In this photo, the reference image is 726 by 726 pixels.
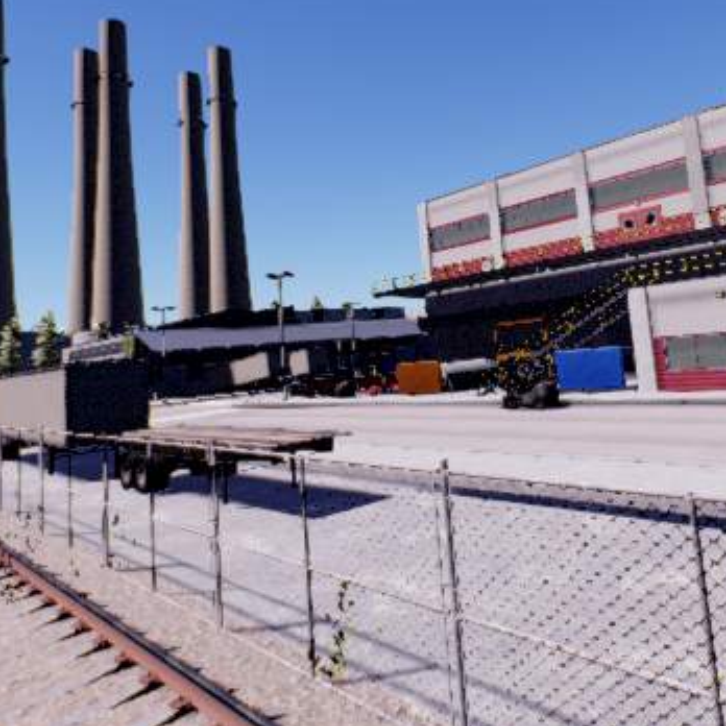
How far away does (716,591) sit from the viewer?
840 cm

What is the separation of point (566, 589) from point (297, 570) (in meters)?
4.59

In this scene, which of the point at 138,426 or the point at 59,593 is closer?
the point at 59,593

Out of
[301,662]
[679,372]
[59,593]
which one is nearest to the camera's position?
[301,662]

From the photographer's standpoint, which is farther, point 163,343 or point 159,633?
point 163,343

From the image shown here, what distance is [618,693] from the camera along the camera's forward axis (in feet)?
19.9

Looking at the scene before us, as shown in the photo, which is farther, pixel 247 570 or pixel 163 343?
pixel 163 343

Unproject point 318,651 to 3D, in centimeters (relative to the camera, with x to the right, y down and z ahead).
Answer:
(-37, 296, 786)

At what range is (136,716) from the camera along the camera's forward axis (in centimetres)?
693

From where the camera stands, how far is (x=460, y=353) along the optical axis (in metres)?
52.0

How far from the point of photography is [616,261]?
1558 inches

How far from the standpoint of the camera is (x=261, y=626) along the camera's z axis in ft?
29.0

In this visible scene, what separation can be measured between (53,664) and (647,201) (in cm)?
3761

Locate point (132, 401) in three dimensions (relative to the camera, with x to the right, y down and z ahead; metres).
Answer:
(-7.99, 1.09, 26.47)

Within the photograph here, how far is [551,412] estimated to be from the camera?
2854cm

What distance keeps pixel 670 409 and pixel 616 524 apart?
14800mm

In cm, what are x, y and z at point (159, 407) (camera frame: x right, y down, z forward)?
(-1857, 352, 6966)

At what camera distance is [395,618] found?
335 inches

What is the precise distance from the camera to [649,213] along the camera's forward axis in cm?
3719

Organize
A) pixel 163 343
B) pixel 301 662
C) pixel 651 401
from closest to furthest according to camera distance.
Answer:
pixel 301 662 → pixel 651 401 → pixel 163 343

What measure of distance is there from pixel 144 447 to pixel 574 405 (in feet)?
56.6

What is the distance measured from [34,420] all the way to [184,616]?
74.9 feet

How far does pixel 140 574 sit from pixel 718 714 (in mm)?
9801
